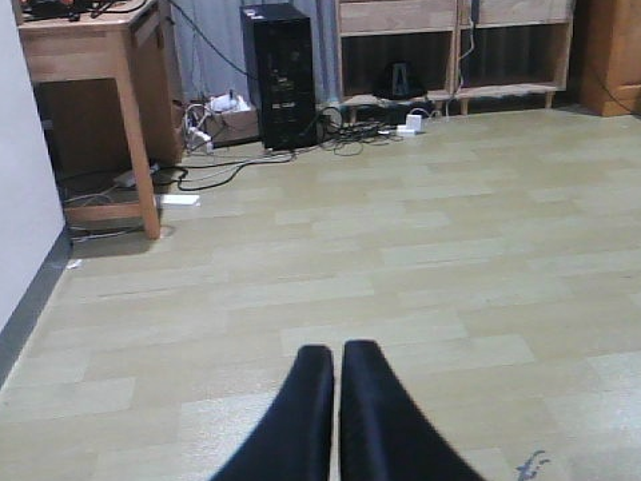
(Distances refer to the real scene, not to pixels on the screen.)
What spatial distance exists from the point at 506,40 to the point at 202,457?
9.920 ft

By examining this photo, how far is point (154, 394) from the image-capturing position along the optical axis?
5.109 feet

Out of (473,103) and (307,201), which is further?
(473,103)

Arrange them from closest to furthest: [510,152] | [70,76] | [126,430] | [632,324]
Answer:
[126,430] → [632,324] → [70,76] → [510,152]

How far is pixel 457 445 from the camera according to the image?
1358mm

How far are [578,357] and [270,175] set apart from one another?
5.129 feet

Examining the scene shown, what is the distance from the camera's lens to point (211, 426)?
144.7cm

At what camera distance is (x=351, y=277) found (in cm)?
198.8

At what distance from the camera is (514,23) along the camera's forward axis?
3223mm

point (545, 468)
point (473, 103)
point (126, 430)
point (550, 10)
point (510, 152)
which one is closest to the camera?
point (545, 468)

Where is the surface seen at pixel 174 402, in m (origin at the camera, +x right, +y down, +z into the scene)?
(-0.332, 0.369, 1.528)

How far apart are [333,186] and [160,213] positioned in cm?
67.6

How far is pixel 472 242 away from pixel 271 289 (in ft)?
2.245

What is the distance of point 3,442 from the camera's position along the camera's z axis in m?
1.447

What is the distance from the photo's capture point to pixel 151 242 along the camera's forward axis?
7.447 ft

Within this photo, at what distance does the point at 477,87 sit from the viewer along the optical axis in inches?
137.42

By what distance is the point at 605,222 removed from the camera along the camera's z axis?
223.9cm

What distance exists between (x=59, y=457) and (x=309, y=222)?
1.190 meters

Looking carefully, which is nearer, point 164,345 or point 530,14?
point 164,345

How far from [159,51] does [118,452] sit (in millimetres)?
1849

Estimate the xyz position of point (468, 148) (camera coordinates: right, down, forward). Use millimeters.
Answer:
(671, -416, 2978)

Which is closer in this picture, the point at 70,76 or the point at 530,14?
the point at 70,76

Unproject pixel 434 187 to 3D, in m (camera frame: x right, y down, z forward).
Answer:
(0.450, -0.207, 2.584)
